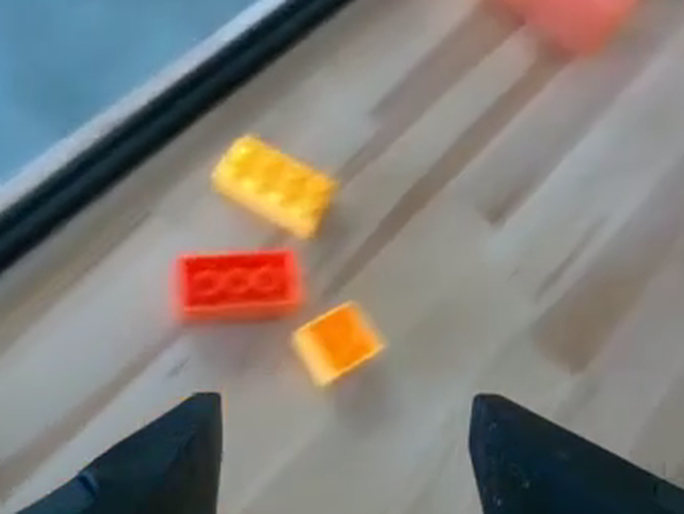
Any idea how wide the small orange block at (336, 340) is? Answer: 0.040 m
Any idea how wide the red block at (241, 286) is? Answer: 0.036 m
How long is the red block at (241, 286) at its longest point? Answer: 0.066 m
